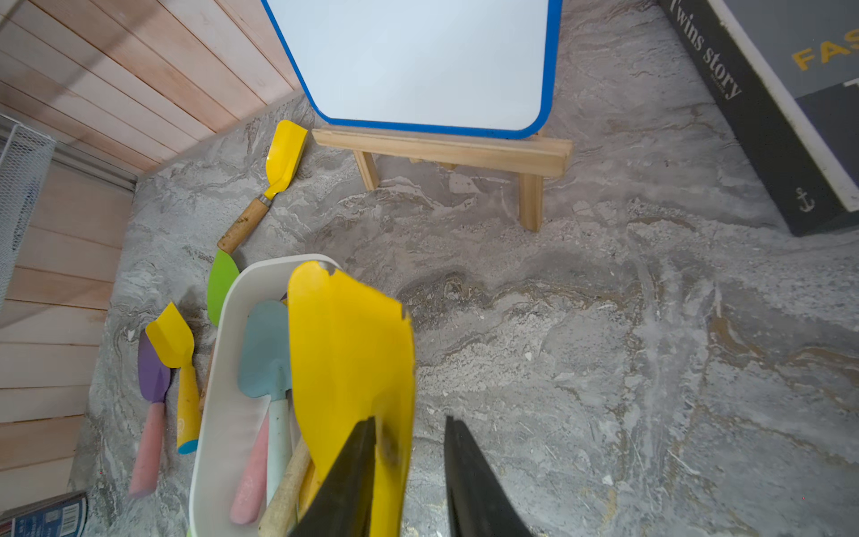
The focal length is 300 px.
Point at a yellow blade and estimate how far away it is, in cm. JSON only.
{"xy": [291, 135], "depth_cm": 41.7}
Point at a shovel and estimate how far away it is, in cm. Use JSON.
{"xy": [168, 330], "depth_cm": 43.0}
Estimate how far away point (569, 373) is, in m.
0.229
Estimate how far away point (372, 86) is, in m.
0.237
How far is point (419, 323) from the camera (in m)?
0.291
